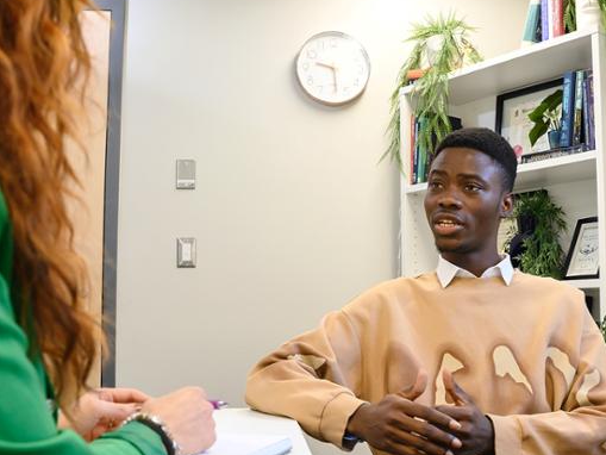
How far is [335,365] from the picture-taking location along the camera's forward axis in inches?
66.2

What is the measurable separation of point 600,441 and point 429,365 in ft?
1.28

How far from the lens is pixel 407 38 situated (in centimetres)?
353

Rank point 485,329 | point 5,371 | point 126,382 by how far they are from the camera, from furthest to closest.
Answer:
point 126,382, point 485,329, point 5,371

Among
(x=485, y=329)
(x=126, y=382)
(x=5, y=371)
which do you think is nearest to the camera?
(x=5, y=371)

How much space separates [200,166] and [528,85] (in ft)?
4.72

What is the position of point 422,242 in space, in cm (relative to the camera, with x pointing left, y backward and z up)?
(-51, -335, -6)

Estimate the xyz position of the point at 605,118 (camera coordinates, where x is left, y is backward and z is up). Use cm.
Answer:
(-102, -262, 37)

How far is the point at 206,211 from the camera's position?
3.53 meters

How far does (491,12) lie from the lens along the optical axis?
3.66m

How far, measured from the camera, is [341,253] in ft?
11.6

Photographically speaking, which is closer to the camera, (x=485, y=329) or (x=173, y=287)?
(x=485, y=329)

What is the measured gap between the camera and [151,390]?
11.4 feet

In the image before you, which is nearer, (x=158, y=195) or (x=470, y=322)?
(x=470, y=322)

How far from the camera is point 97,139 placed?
3538mm

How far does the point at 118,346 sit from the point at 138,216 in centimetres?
56

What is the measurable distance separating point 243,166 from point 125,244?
0.61 metres

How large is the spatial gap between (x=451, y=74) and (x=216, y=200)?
1.15 meters

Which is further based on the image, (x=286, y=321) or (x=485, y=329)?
(x=286, y=321)

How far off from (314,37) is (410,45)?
431 mm

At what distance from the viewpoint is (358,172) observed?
11.7 ft

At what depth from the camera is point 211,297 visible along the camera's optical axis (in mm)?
3492

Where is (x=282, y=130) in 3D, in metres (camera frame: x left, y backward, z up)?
(0.08, -3.58, 0.43)
